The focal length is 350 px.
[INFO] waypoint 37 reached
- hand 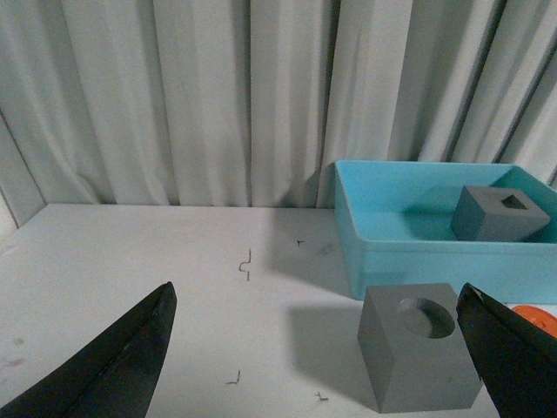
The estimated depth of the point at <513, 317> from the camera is 0.08 m.
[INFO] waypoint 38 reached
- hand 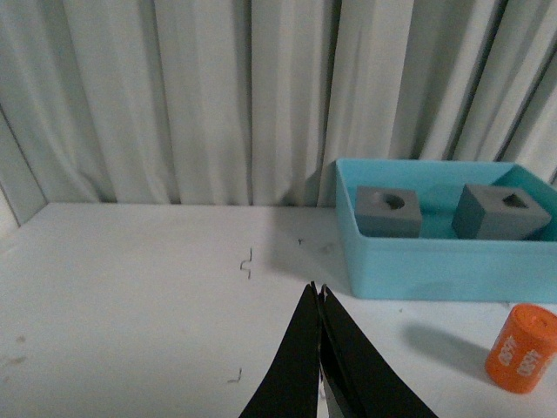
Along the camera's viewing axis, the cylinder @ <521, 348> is 0.32 m out.
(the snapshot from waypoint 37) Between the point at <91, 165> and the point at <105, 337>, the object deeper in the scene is the point at <91, 165>.
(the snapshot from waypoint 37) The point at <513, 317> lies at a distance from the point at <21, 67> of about 0.64 m.
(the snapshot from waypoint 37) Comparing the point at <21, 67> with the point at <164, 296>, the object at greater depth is the point at <21, 67>.
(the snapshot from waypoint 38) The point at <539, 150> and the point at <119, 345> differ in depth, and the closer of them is the point at <119, 345>.
